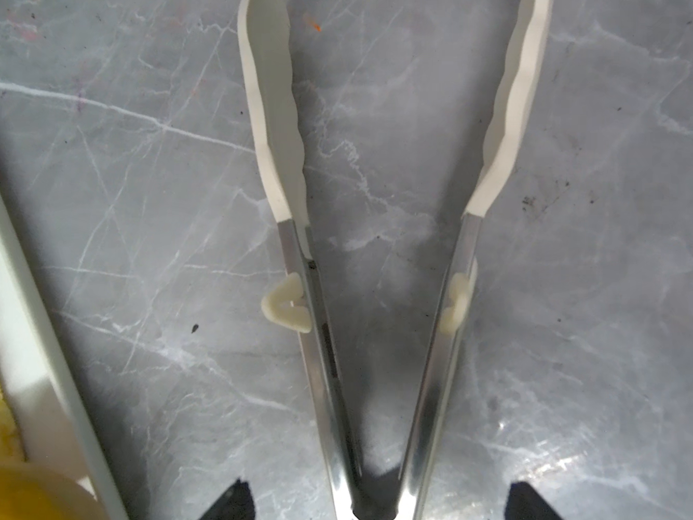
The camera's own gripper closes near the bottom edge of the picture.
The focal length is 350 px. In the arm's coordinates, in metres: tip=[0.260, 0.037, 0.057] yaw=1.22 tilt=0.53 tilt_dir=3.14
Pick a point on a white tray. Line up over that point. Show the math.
White tray: at (68, 460)
Spot straight below the gripper: (395, 438)
Offset right in the picture ≈ -0.150 m
Offset up in the picture ≈ -0.015 m
Picture right, in the arm's axes = (cos(yaw), sin(yaw)) = (cos(1.22), sin(1.22)) = (0.344, 0.939)
Picture up, in the arm's axes = (-sin(yaw), cos(yaw)) = (-0.939, 0.344)
Move = offset right × picture right + offset up × picture up = -0.150 × (0.344, 0.939) + (-0.015) × (-0.939, 0.344) = (-0.038, -0.146) m
Goal = tip + move = (0.260, 0.037) + (-0.038, -0.146) = (0.222, -0.109) m
Length of the move = √((-0.038)² + (-0.146)²) = 0.151 m
Lined up already (within 0.02 m)? 0.151 ≥ 0.02, so no
